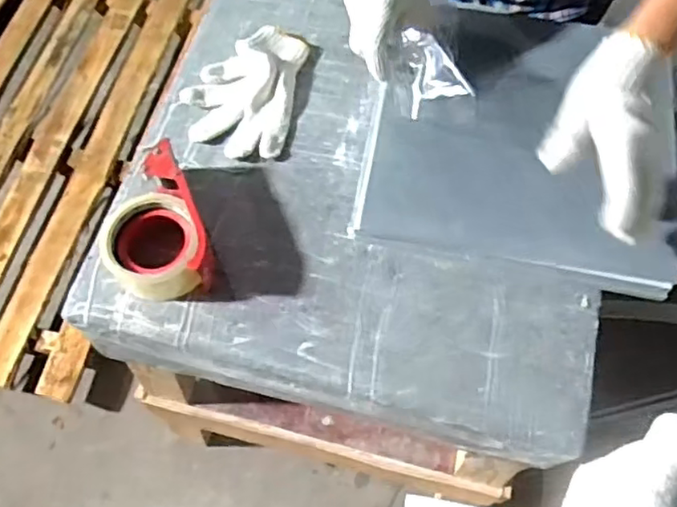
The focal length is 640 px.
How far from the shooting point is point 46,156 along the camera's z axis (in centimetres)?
123.2

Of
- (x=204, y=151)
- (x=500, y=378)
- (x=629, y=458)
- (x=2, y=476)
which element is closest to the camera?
(x=629, y=458)

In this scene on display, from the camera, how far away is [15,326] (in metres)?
1.140

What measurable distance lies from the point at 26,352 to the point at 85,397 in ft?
0.419

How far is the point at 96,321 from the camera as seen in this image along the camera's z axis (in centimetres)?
60.1

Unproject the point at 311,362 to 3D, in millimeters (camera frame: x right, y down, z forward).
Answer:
(-25, 101, 595)

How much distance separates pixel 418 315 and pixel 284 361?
13.3 centimetres

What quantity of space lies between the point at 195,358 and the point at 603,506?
36.7cm

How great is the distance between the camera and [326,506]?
1098 mm

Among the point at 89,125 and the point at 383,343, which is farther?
the point at 89,125

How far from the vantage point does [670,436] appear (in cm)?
38.3

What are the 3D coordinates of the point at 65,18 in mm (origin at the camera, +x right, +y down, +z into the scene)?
(-602, -517, 1417)

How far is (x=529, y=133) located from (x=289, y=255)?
0.264m

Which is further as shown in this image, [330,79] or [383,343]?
[330,79]

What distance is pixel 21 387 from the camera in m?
1.117

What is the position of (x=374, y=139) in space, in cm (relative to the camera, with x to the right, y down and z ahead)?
(3.7, -11.8, 66.8)

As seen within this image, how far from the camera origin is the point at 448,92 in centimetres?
60.7

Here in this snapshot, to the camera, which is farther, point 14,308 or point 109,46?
point 109,46

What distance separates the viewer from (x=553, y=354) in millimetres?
595

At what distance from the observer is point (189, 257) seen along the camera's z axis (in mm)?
575

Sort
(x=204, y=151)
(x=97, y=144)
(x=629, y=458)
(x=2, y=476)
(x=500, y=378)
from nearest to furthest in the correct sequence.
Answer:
1. (x=629, y=458)
2. (x=500, y=378)
3. (x=204, y=151)
4. (x=2, y=476)
5. (x=97, y=144)

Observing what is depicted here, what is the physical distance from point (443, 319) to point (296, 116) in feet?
0.913

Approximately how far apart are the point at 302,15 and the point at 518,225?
373 millimetres
